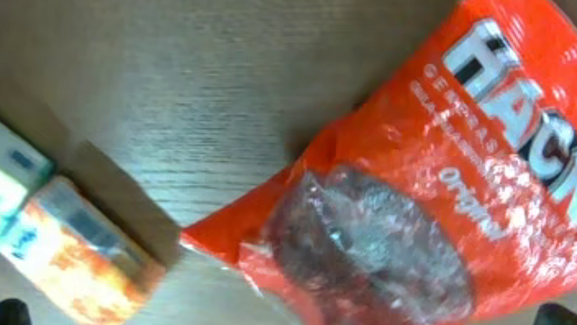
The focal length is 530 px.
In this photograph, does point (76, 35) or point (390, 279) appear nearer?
point (390, 279)

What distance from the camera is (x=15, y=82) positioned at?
25.3 cm

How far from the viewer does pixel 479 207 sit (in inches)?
6.72

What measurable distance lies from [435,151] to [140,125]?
136 mm

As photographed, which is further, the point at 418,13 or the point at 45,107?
the point at 45,107

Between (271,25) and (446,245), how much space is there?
0.10 metres

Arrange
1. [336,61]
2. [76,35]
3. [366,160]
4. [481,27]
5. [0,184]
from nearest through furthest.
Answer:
[481,27] < [366,160] < [336,61] < [76,35] < [0,184]

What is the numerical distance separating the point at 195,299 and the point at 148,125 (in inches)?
4.01

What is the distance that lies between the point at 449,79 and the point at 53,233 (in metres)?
0.20

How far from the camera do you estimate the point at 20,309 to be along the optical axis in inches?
3.62

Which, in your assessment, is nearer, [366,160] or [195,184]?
[366,160]

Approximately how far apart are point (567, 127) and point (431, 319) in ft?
0.27

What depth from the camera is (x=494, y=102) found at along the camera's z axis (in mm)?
157

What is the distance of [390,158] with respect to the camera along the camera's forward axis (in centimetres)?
17.2

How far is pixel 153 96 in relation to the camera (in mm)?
231

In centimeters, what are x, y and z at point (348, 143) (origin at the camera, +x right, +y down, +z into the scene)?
(2.0, -0.6, 17.7)

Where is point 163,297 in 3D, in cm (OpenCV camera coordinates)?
(-6.9, 7.4, 29.4)

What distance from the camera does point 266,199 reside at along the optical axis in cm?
19.8

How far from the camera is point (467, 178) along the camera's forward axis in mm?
167

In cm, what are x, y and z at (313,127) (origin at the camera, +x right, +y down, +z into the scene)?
(1.0, -1.4, 21.3)

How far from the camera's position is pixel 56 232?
25.4 cm

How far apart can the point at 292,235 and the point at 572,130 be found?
0.10 m

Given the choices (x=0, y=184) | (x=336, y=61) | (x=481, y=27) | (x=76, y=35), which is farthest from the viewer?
(x=0, y=184)
